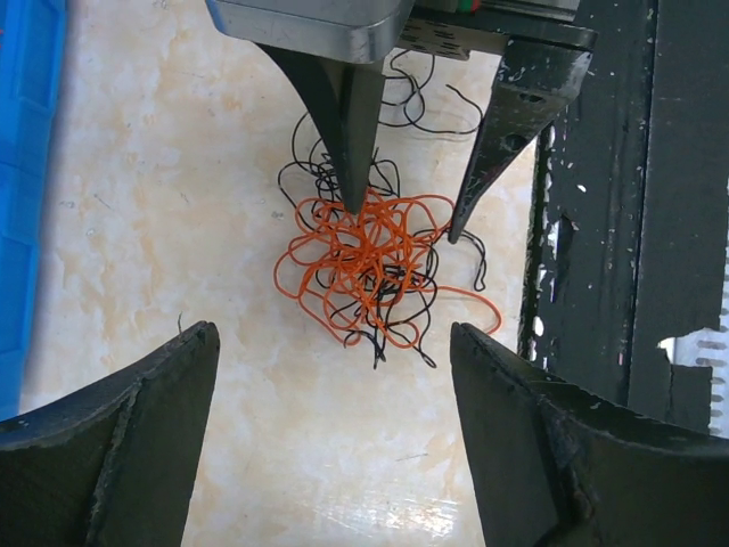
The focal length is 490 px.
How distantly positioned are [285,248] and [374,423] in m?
0.13

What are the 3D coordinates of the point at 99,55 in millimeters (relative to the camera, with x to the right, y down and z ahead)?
(-186, -153, 331)

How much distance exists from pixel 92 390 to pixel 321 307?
0.763 ft

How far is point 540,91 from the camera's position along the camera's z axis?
0.13m

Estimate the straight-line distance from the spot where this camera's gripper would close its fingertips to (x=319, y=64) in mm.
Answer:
88

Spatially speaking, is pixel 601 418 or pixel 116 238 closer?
pixel 601 418

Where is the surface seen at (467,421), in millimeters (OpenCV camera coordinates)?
(27, 39, 131)

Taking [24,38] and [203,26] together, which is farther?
[203,26]

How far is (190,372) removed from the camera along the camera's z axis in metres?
0.12

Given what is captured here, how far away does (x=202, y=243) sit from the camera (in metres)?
0.32

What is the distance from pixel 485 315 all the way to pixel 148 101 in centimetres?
27.0

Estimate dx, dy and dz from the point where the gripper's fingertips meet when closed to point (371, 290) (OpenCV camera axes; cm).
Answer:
(1.4, -0.9, 17.2)

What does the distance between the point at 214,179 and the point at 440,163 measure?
0.15 m

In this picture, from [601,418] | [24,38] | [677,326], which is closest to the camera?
[601,418]

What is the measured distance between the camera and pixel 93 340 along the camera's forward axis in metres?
0.32

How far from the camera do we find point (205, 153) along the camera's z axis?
0.33 meters

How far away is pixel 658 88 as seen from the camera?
0.33 meters

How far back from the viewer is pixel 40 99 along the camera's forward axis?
0.959ft

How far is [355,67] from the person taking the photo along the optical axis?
0.18 metres

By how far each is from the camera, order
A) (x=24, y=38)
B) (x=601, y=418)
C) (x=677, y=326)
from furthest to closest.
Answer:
(x=677, y=326) > (x=24, y=38) > (x=601, y=418)

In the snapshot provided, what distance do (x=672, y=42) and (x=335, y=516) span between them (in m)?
0.38

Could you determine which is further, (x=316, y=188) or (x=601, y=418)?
(x=316, y=188)

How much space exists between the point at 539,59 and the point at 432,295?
20.8 centimetres

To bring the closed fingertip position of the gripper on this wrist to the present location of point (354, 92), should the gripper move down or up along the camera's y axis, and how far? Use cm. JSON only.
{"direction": "up", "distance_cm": 8.9}

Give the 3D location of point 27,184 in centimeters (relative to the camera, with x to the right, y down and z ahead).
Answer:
(-20.6, -5.5, 28.5)

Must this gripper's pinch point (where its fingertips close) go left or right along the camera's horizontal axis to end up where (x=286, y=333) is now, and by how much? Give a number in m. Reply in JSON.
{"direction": "left", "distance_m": 0.042}

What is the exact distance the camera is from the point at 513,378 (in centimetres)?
10.3
